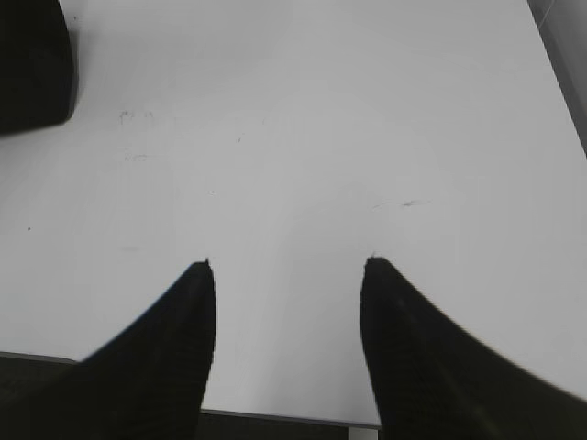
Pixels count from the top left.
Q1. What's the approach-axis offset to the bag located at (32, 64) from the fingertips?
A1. 321 mm

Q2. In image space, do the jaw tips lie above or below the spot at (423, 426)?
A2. above

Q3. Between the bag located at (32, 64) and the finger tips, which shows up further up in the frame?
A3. the bag located at (32, 64)

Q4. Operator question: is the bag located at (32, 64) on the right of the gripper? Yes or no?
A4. no

